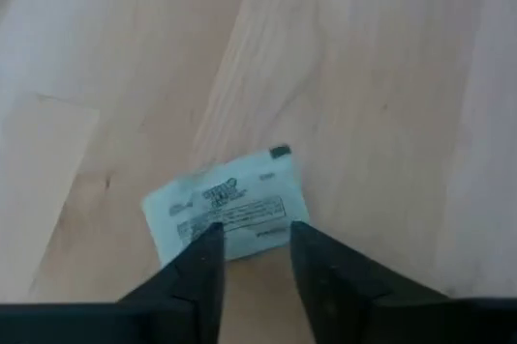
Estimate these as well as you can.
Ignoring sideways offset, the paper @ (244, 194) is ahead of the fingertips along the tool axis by 0.4 inches.
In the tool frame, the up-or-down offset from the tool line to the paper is 0.4 inches up.
